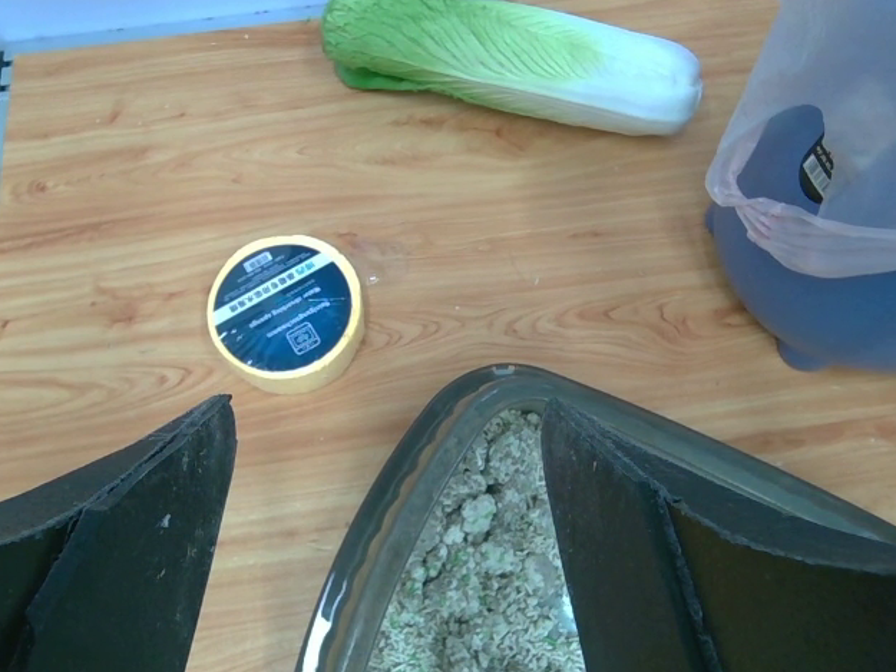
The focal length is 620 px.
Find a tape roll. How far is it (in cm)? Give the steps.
Location: (286, 301)
Opposite edges: (207, 314), (363, 314)
Size in pixels = 363 - 207 = 156 px
Real size: about 10.7 cm
Depth = focal length * real size / size in pixels = 620 * 10.7 / 156 = 42.5 cm
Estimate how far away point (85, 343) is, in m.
0.459
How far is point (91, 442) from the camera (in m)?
0.431
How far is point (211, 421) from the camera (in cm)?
12.7
